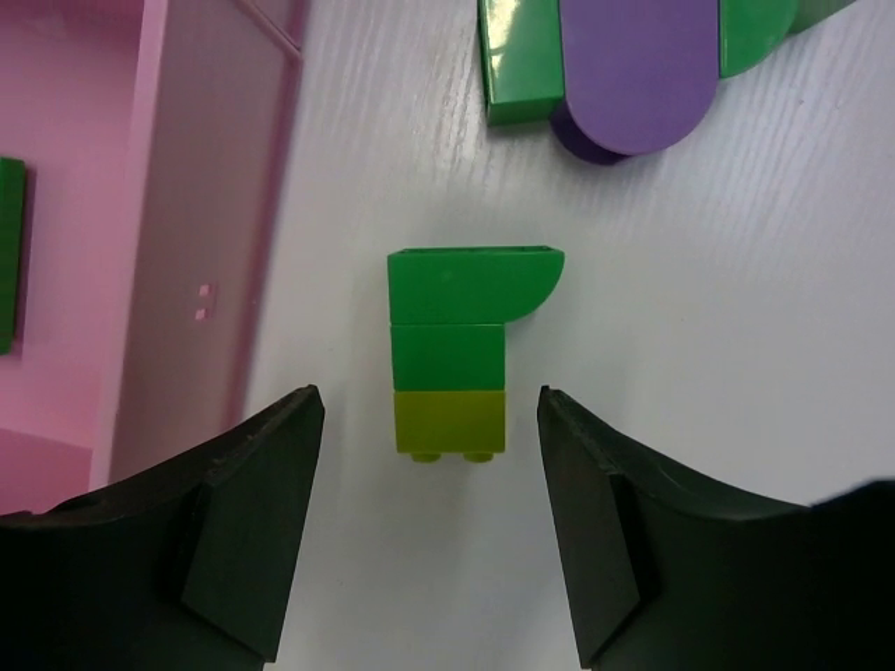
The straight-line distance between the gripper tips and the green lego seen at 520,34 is 9.7 centimeters.
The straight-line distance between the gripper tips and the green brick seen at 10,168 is 14.7 centimeters.
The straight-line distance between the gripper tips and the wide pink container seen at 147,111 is 9.2 centimeters.
